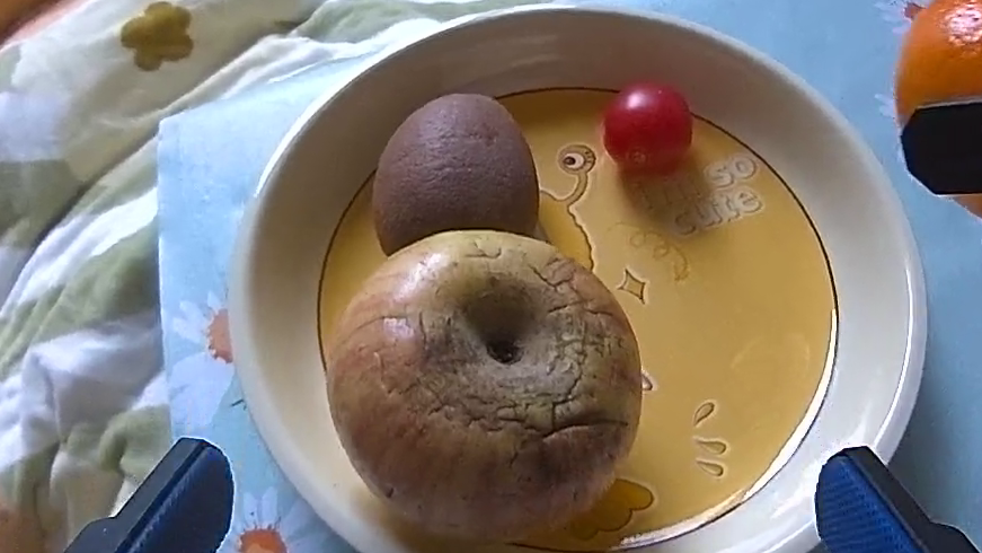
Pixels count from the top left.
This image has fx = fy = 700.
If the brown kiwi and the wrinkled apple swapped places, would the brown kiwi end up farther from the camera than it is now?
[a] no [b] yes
[a] no
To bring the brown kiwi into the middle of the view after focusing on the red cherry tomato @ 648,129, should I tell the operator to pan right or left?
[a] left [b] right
[a] left
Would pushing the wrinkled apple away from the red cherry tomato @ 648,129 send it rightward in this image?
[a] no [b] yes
[a] no
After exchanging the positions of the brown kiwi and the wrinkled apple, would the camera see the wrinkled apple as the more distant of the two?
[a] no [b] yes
[b] yes
